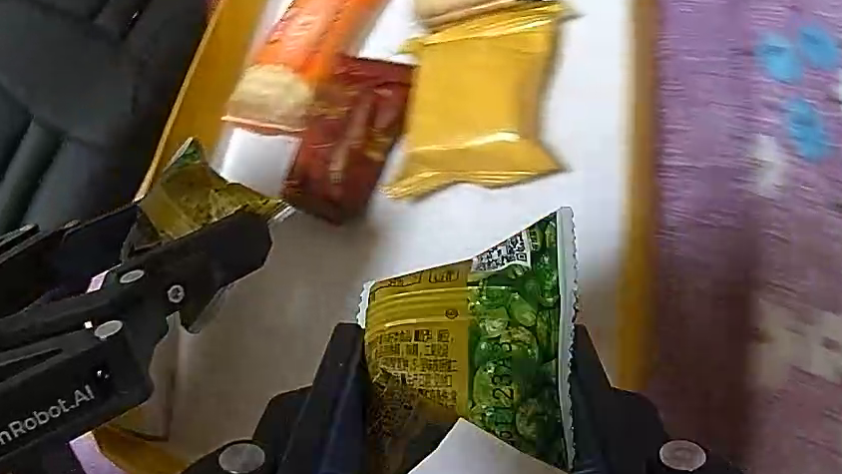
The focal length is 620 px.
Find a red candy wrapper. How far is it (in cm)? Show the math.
Position in the image: (359, 111)
Opposite edges: (320, 218), (377, 59)
Apparent span = √((377 − 320)² + (218 − 59)²) = 169 px
Actual span ≈ 7.5 cm
Depth = focal length × actual span / apparent span = 620 × 7.5 / 169 = 27.5 cm
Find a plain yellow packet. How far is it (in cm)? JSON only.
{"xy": [481, 70], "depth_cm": 23.4}
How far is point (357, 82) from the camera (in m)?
0.269
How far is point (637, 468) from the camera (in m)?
0.077
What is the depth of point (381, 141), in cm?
25.9
